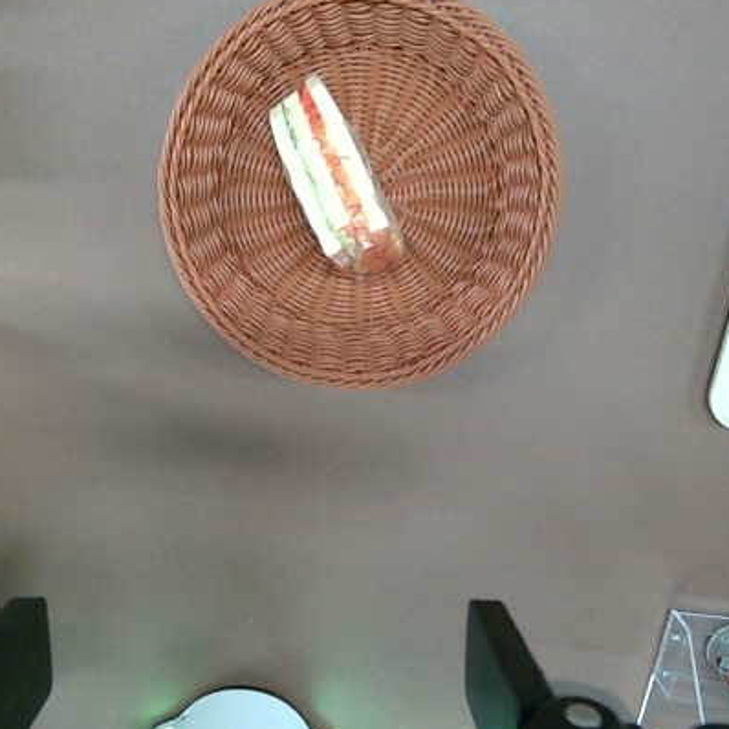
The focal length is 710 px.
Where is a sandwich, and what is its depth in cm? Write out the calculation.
Location: (337, 176)
Opposite edges: (295, 197), (368, 163)
Size in the image = sqrt((368 - 295)**2 + (197 - 163)**2) = 81 px
Physical size ~ 5.3 cm
Depth = focal length * physical size / size in the image = 710 * 5.3 / 81 = 46.5 cm
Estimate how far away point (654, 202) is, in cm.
56.3
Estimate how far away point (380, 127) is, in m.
0.538
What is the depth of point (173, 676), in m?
0.720
